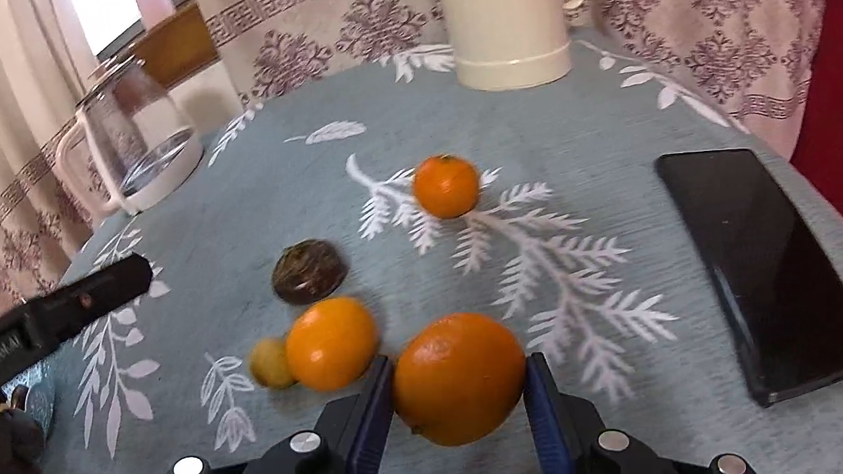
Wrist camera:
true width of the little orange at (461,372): 3.9cm
